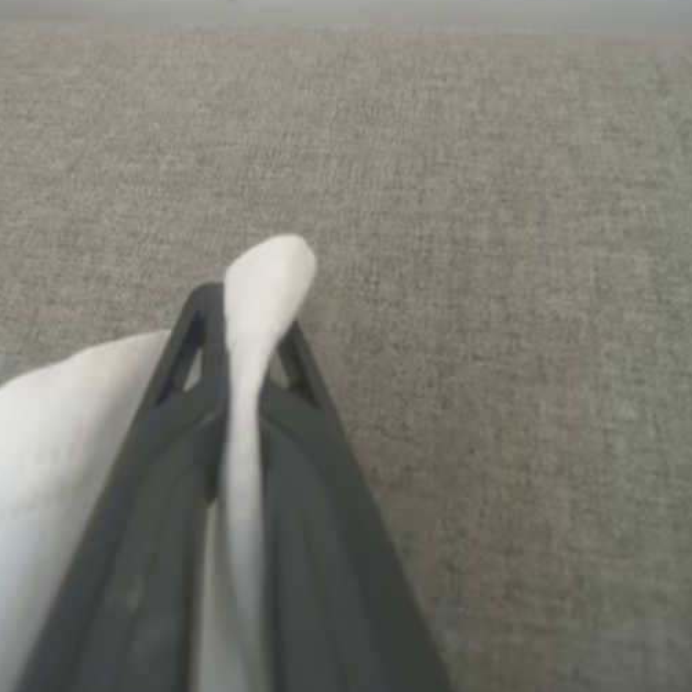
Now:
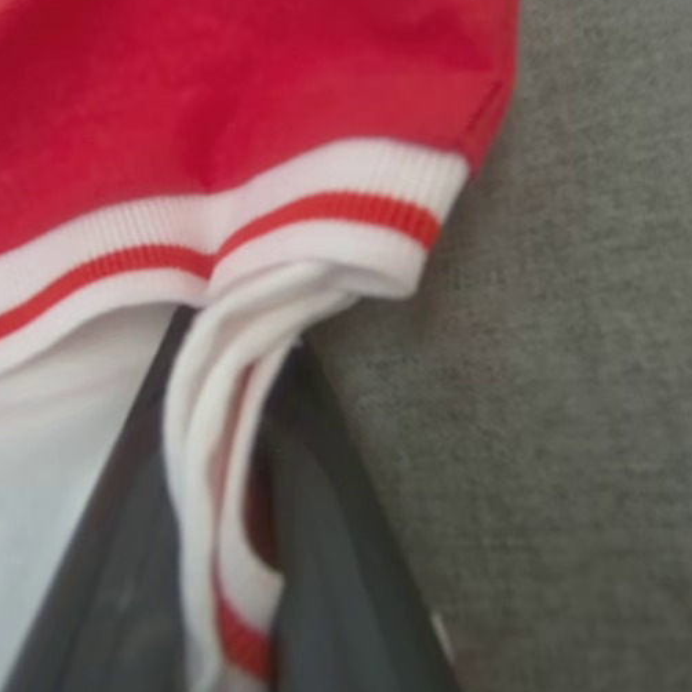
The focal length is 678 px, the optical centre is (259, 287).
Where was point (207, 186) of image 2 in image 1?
out of view
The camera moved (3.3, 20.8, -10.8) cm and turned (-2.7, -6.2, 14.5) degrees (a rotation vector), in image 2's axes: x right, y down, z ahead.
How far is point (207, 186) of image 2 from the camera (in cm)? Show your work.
Same point in image 1: out of view, so can't triangulate
Estimated depth ≈ 9.2 cm
